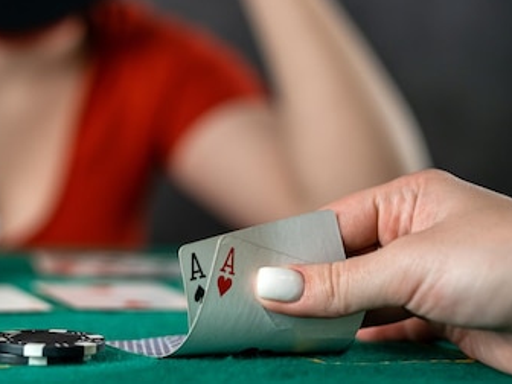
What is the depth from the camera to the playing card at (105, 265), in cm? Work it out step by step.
Edges: (31, 263), (179, 264)
Actual span across the line of sight ≈ 7.4 cm
Span in the image = √((179 − 31)² + (264 − 263)²) = 148 px
Focal length ≈ 2020 px
Depth = focal length × actual span ÷ span in the image = 2020 × 7.4 ÷ 148 = 101.0 cm
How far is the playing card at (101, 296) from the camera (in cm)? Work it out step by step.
Edges: (40, 295), (184, 296)
Actual span across the line of sight ≈ 5.9 cm
Span in the image = √((184 − 40)² + (296 − 295)²) = 144 px
Depth = focal length × actual span ÷ span in the image = 2020 × 5.9 ÷ 144 = 82.8 cm
